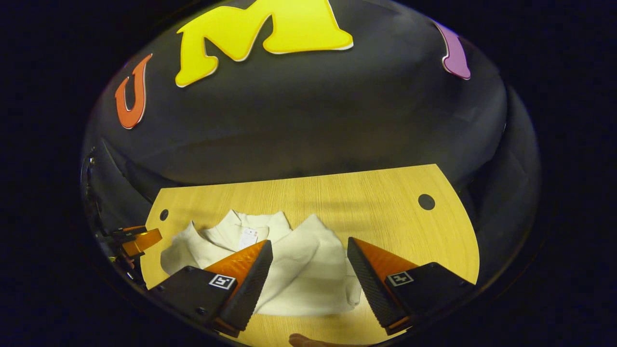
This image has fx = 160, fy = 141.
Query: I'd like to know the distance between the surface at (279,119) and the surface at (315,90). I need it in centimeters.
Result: 10.5 cm.
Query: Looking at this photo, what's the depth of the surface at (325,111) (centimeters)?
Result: 30.0 cm.
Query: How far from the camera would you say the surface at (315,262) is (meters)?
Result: 0.250 m.
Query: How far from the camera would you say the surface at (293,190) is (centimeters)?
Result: 40.9 cm.
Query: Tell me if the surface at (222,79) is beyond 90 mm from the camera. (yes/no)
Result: Yes.
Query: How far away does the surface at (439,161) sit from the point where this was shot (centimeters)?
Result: 40.8 cm.
